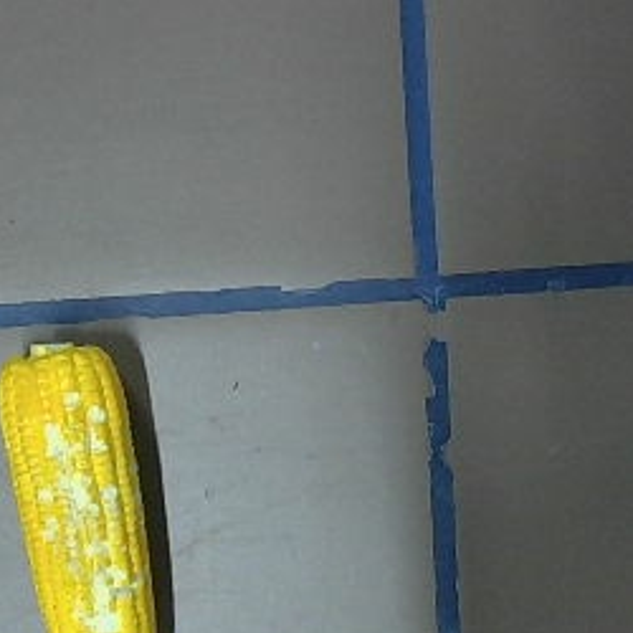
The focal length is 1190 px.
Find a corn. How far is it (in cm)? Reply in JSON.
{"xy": [62, 408], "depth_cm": 45.8}
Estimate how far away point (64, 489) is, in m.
0.463
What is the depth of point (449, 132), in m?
0.477
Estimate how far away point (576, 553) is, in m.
0.512
